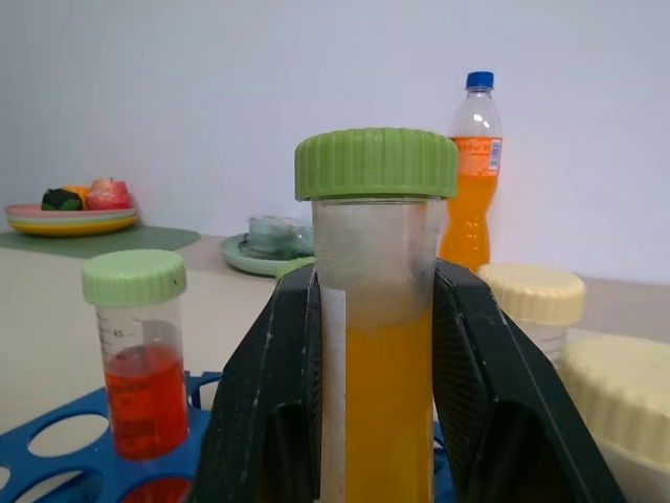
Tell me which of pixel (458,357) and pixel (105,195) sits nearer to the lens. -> Pixel (458,357).
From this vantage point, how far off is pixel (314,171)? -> About 7.6 centimeters.
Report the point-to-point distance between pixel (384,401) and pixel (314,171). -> About 4.6 centimeters.
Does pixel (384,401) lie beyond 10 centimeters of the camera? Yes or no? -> No.
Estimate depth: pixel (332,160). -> About 7.3 centimeters.
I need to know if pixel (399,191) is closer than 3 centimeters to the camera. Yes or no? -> No.
